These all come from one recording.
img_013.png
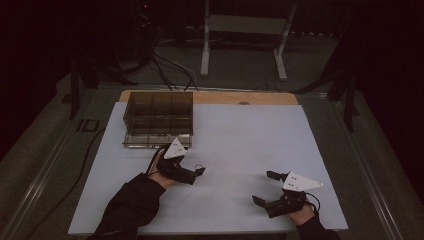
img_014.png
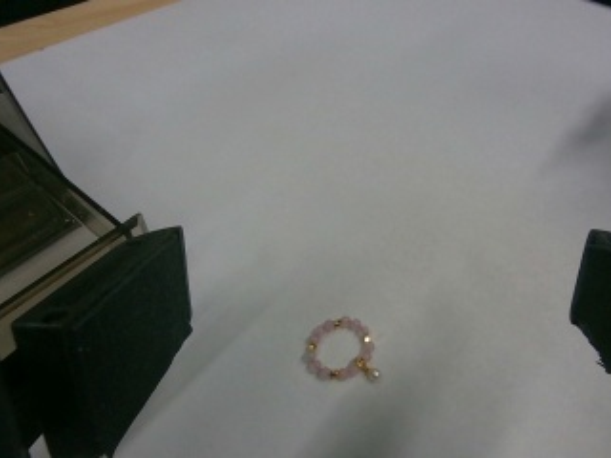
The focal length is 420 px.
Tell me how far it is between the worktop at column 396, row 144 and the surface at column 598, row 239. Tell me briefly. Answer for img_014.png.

The worktop at column 396, row 144 and the surface at column 598, row 239 are 18.6 cm apart.

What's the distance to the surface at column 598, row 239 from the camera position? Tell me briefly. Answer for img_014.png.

Along the camera's viewing axis, the surface at column 598, row 239 is 7.0 cm out.

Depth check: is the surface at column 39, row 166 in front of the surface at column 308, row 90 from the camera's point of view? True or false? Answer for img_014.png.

true

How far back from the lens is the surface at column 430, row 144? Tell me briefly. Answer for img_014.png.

The depth of the surface at column 430, row 144 is 24.7 cm.

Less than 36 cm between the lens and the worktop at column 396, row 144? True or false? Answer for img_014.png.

true

